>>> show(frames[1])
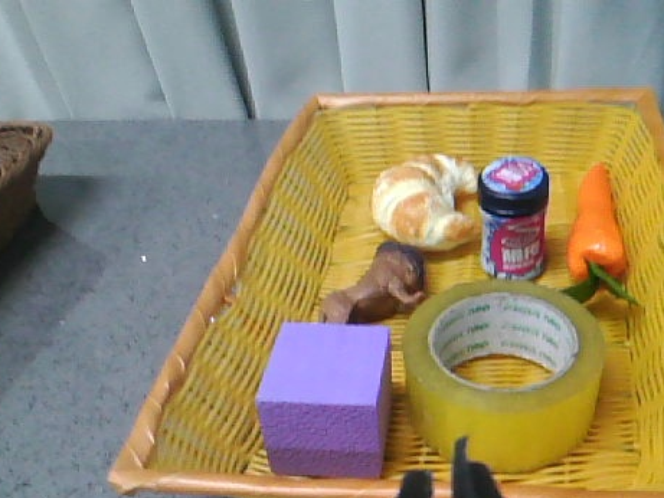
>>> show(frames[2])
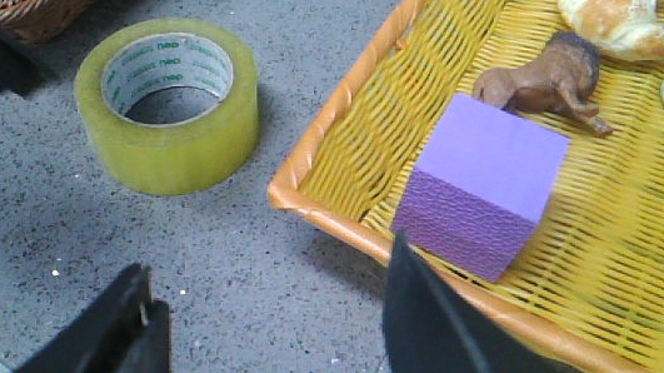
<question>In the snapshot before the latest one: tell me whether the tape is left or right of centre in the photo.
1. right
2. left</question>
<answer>1. right</answer>
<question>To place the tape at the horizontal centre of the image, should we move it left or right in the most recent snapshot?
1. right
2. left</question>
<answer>1. right</answer>
